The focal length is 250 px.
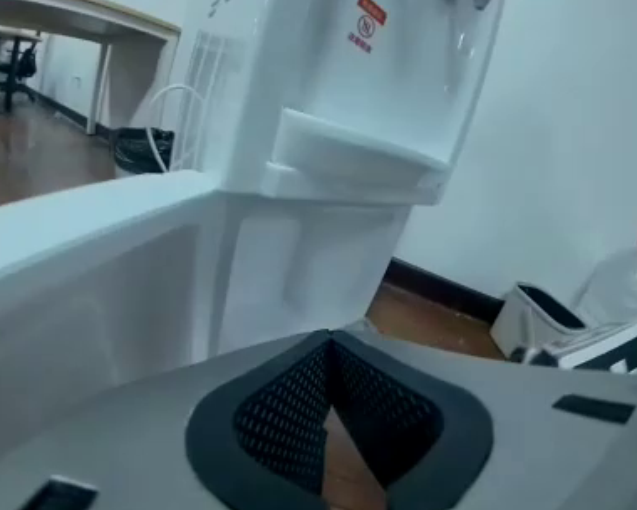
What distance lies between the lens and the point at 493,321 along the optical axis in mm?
797

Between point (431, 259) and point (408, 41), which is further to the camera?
point (431, 259)

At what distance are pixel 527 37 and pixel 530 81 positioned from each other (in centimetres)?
14.4

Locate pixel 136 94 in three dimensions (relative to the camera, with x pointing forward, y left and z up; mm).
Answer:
(990, 977, 784)

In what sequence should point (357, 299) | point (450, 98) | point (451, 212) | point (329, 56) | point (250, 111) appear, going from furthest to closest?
point (451, 212) > point (357, 299) > point (450, 98) > point (329, 56) > point (250, 111)

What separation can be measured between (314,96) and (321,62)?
0.026 metres

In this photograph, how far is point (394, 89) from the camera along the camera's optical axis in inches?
7.60

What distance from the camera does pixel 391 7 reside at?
0.145 meters

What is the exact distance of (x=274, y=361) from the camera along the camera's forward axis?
0.087m

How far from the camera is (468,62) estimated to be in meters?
0.209

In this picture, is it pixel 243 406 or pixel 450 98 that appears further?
pixel 450 98

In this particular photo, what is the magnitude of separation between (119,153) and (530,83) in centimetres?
117.6

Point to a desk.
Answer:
[86,14]

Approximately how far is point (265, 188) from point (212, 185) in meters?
0.034

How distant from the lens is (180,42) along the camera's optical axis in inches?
30.29

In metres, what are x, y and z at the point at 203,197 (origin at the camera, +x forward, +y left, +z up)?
(0.139, 0.068, 0.032)

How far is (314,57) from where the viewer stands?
0.469 feet

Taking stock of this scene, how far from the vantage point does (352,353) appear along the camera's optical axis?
9.3 cm
